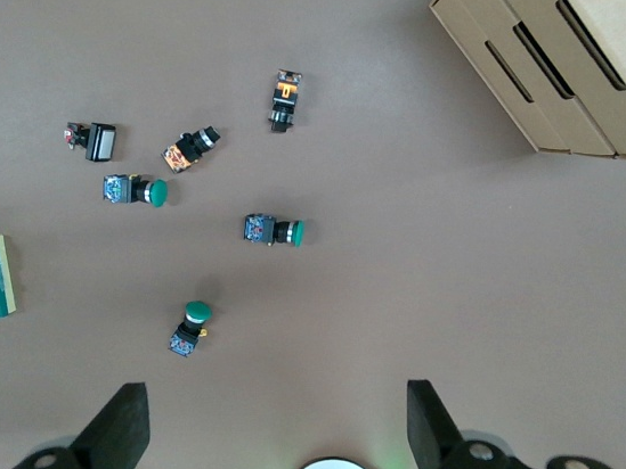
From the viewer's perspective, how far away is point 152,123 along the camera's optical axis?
0.597m

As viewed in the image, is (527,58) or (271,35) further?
(271,35)

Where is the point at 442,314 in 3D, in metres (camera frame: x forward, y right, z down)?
(0.650, 0.190, 0.118)

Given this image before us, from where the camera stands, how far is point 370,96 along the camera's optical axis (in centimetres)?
58.2

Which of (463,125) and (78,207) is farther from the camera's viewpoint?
(78,207)

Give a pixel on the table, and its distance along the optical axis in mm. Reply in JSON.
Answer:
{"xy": [275, 427], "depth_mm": 701}

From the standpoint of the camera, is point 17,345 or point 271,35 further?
point 17,345

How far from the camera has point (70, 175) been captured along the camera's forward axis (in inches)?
24.29

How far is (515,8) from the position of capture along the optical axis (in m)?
0.392

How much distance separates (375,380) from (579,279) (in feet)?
1.083

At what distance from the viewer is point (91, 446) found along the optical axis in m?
0.113

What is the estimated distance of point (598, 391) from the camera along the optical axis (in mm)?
670

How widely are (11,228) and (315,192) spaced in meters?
0.448

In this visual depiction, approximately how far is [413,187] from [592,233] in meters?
0.260

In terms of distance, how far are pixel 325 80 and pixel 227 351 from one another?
0.420m

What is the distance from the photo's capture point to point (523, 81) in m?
0.480

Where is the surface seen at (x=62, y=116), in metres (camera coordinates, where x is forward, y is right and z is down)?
(0.598, -0.347, -0.163)

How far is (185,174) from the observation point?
2.009 ft
